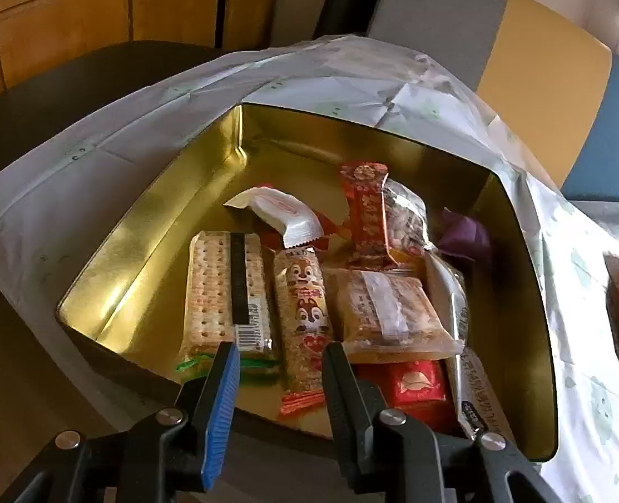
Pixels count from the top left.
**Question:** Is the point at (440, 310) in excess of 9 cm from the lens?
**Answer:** yes

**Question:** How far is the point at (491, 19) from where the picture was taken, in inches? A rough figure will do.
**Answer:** 28 in from the camera.

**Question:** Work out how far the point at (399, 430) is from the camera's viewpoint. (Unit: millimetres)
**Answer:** Estimated at 70 mm.

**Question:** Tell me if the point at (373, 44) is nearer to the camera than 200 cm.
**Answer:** yes

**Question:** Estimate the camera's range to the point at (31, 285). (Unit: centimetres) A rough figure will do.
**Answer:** 19 cm or so.

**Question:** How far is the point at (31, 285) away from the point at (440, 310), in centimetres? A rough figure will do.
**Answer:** ~30 cm

